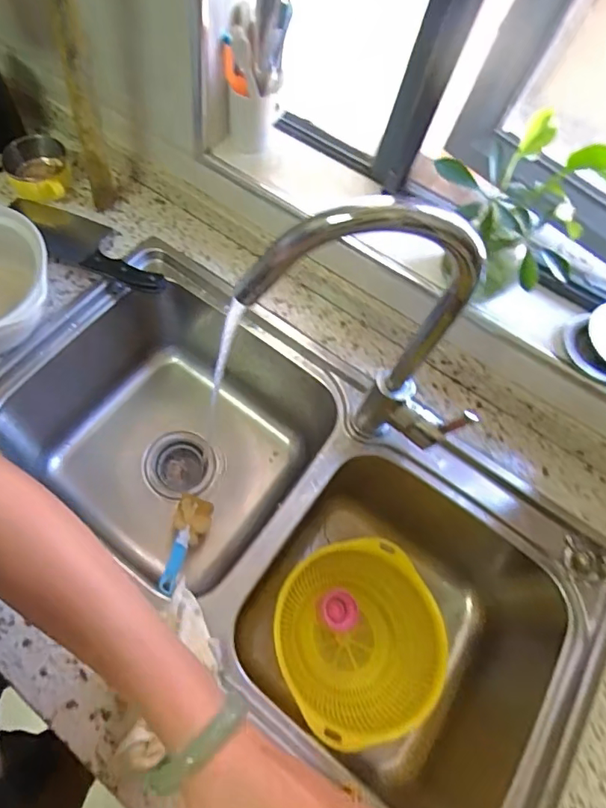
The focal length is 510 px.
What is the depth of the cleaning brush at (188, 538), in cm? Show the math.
Edges: (196, 496), (169, 597)
True size parallel to the image plane ≈ 14.5 cm
Apparent size = sqrt((196 - 169)^2 + (597 - 496)^2) = 105 px
Depth = focal length * true size / apparent size = 510 * 14.5 / 105 = 70.4 cm
